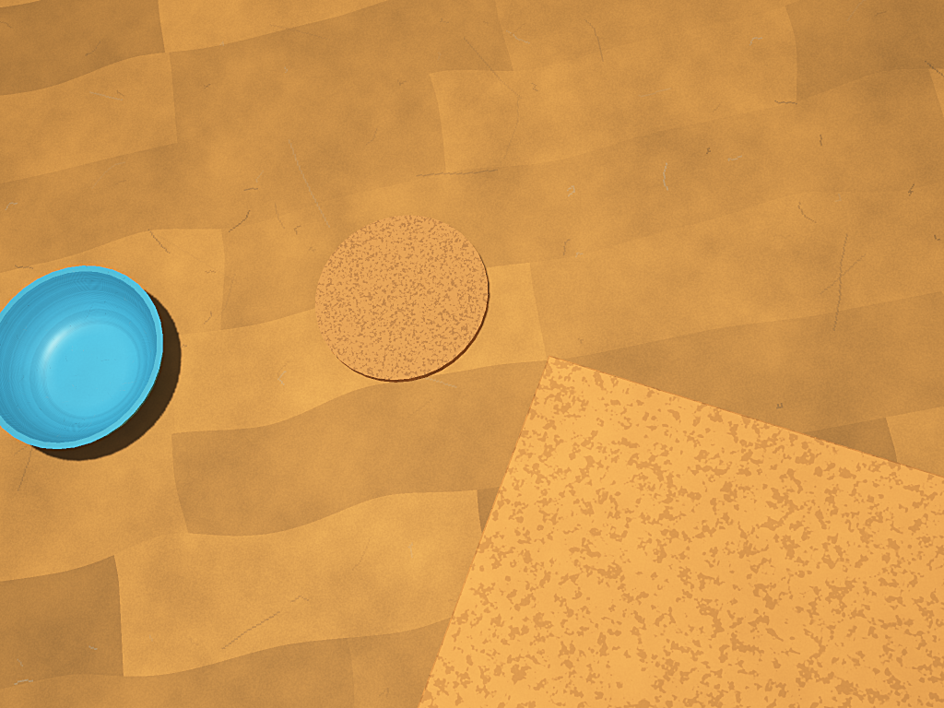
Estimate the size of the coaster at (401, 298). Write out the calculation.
Physical span ≈ 8.5 cm
Endpoints: (340, 360), (464, 236)
Apparent span = √((464 - 340)² + (360 - 236)²) = 175 px
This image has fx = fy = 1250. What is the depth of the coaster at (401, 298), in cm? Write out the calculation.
Depth = focal length · physical span / apparent span = 1250 · 8.5 / 175 = 60.7 cm
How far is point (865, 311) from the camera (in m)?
0.570
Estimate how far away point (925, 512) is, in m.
0.506
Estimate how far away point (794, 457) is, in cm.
52.2
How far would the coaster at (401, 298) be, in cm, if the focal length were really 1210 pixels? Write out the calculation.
Depth = focal length · physical span / apparent span = 1210 · 8.5 / 175 = 58.8 cm
